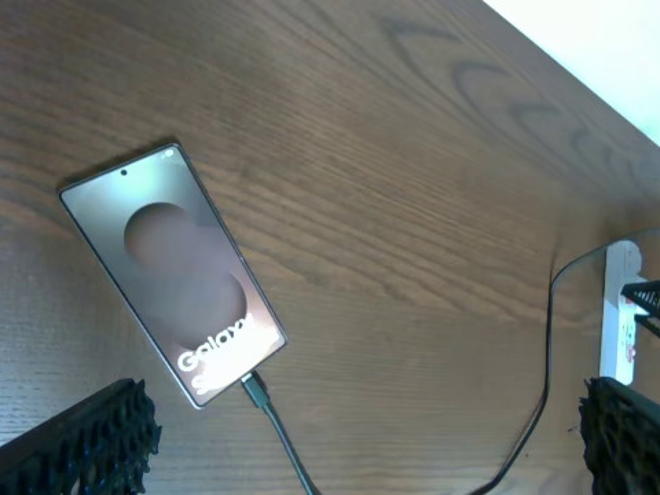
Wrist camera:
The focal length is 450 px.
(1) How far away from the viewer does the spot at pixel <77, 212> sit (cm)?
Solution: 27.4 cm
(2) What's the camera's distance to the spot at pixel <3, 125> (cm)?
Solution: 26.3 cm
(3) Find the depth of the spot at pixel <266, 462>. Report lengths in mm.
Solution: 338 mm
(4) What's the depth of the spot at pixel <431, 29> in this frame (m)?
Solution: 0.448 m
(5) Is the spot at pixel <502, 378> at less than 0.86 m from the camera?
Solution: yes
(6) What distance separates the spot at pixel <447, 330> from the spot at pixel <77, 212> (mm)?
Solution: 335 mm
